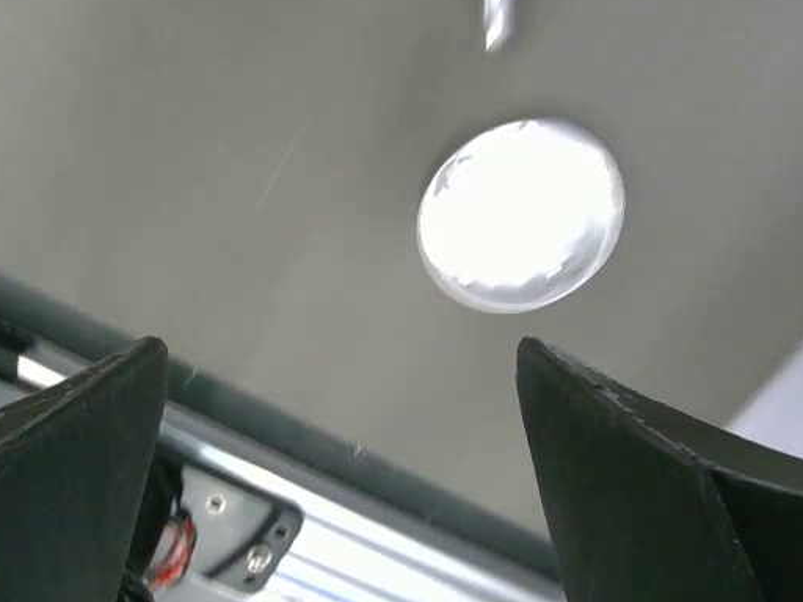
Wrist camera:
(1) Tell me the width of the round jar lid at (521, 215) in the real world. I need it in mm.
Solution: ~96 millimetres
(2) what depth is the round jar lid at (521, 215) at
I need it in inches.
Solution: ~11.0 inches
